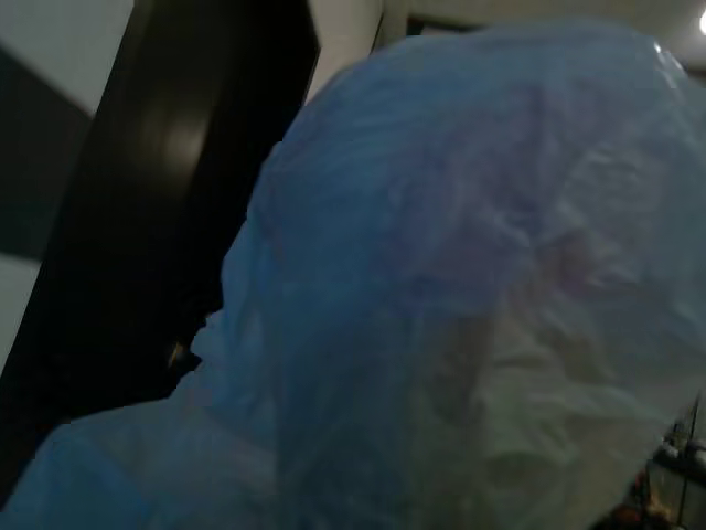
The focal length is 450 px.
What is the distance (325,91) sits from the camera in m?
0.148

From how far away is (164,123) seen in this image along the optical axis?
37.28 inches

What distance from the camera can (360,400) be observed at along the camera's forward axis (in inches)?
3.85

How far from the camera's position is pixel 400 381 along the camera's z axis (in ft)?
0.318
